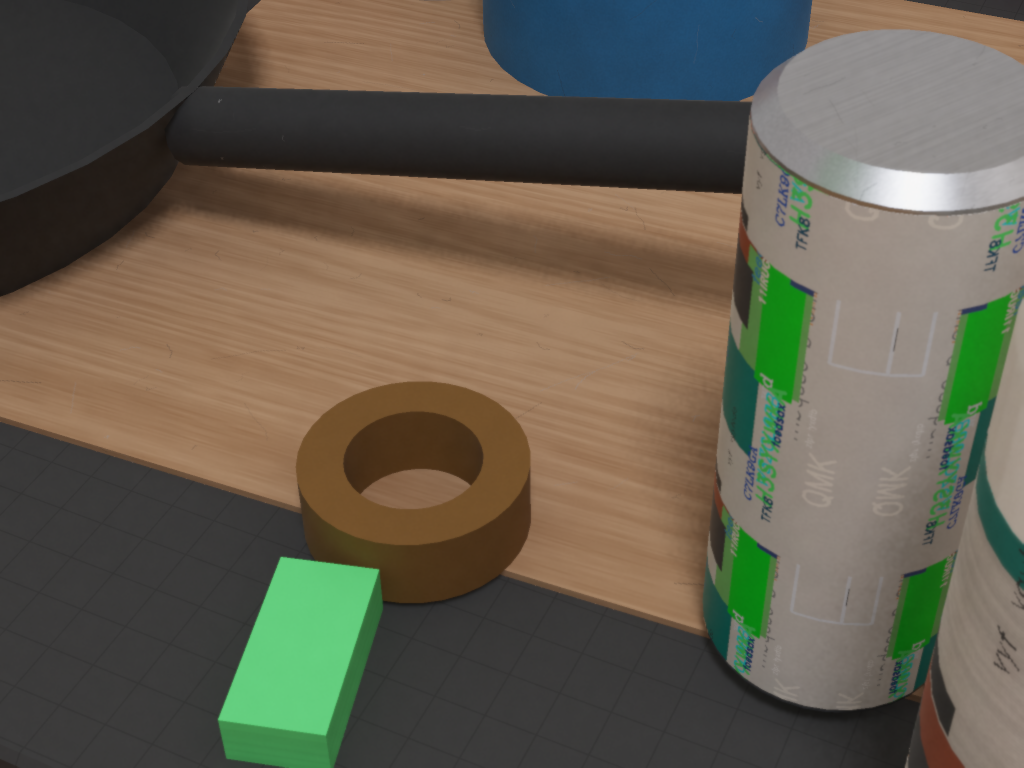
The camera's distance to the block at (302, 665) is greater than its distance to the can at (862, 358) by 6 centimeters.
Along the camera's viewing axis, the spot at pixel (781, 100) is 27 centimeters out.
Seen from the camera, the spot at pixel (389, 141) lies at a depth of 41 centimeters.
In the comparison between the spot at pixel (910, 317) and the spot at pixel (329, 184), the closer to the camera is the spot at pixel (910, 317).
Of the spot at pixel (248, 59) and the spot at pixel (805, 568), the one in front from the camera's view is the spot at pixel (805, 568).
From where the picture was taken, the spot at pixel (179, 45) is about 53 centimeters away.
